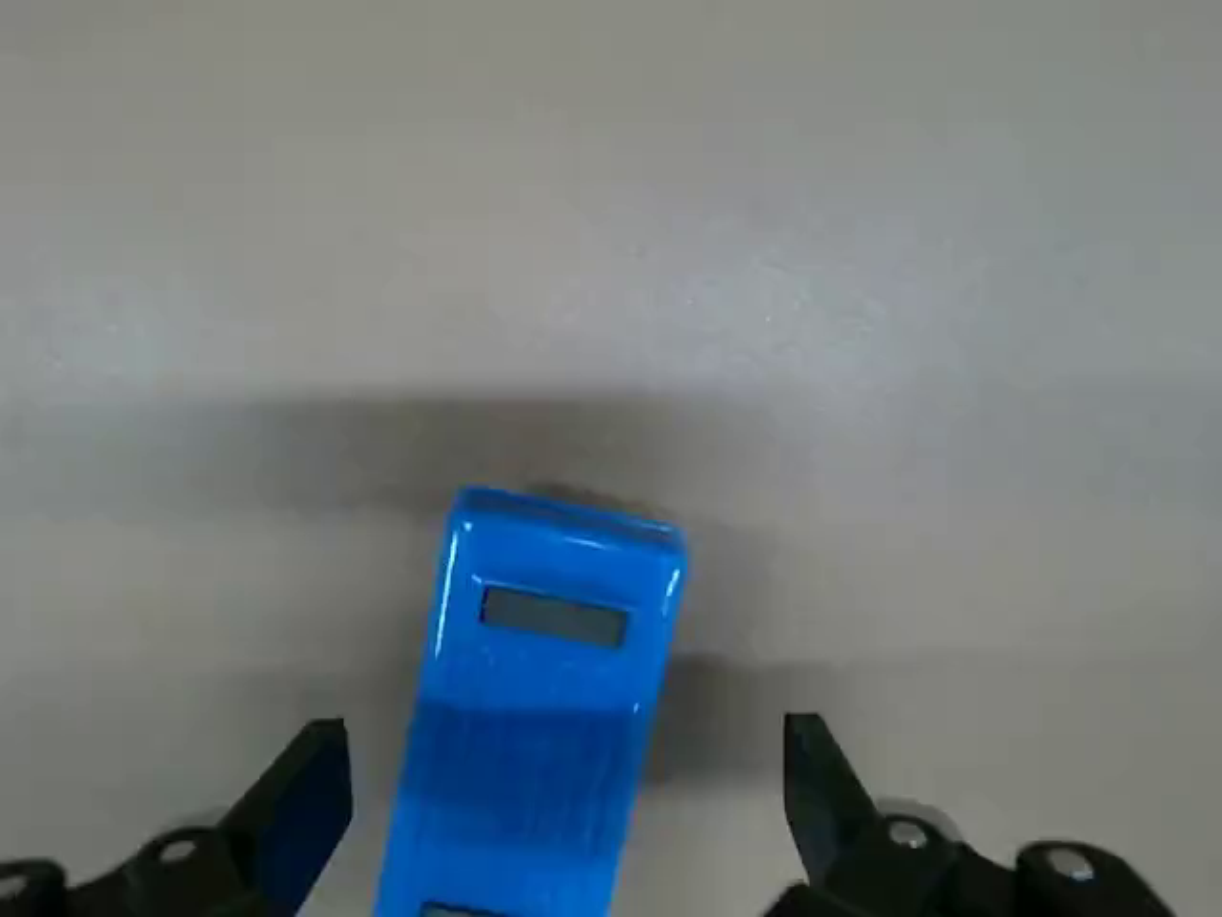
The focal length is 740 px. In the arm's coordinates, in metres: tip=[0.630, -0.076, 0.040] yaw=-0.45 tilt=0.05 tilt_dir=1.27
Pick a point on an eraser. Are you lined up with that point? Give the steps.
Eraser: pixel (539, 698)
Going straight down, the gripper lands at: (573, 720)
Error right in the picture ≈ -0.007 m
Error up in the picture ≈ 0.005 m
Picture right, in the arm's axes = (cos(yaw), sin(yaw)) = (cos(-0.45), sin(-0.45)) = (0.900, -0.435)
Picture up, in the arm's axes = (-sin(yaw), cos(yaw)) = (0.435, 0.900)
Move = error right · picture right + error up · picture up = -0.007 · (0.900, -0.435) + 0.005 · (0.435, 0.900) = (-0.004, 0.008) m
Target = tip + move = (0.630, -0.076) + (-0.004, 0.008) = (0.626, -0.068) m
Distance to move = √((-0.004)² + 0.008²) = 0.009 m
Lined up (within 0.02 m)? 0.009 < 0.02, so yes
